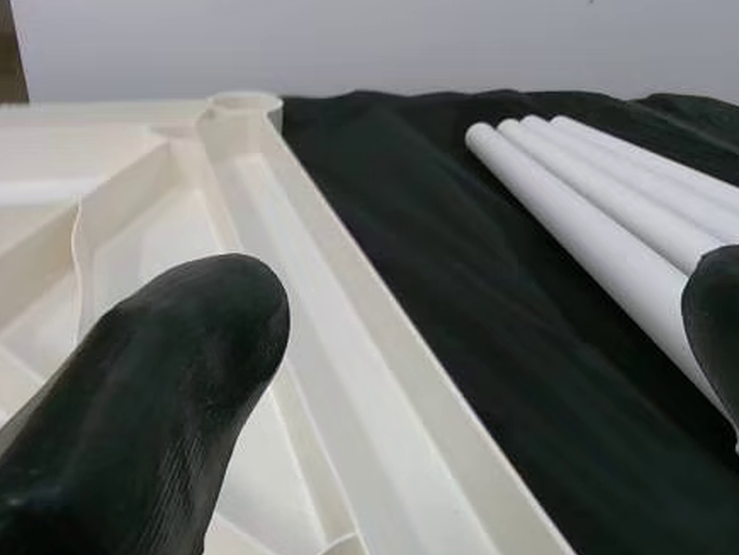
How far into the scene is pixel [474, 486], counting from the camera? Reply in plain English.

Around 202 mm.

Range to pixel [539, 100]? Reply in plain English.

661 mm.

Determine whether pixel [148, 233] or pixel [269, 462] is closer to the camera. Reply in plain English.

It's pixel [269, 462].

Please identify which of pixel [527, 404] and pixel [607, 21] is nearest the camera. Reply in plain English.

That would be pixel [527, 404].

Say whether pixel [401, 333] is located less than 350 mm from the camera that shot this.

yes

